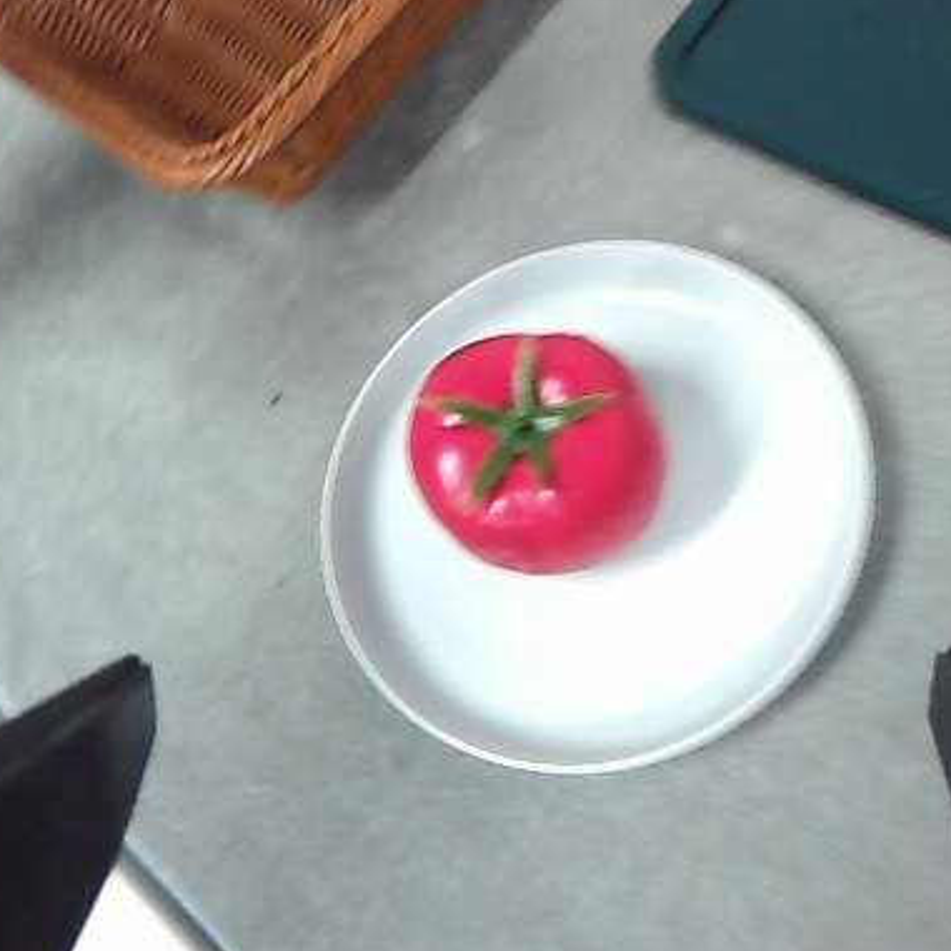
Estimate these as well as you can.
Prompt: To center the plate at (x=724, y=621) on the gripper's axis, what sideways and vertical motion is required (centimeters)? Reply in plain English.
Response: The gripper should go 5.6 centimetres right and 11.6 centimetres down.

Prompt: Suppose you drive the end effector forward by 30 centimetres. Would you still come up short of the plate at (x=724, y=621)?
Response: No.

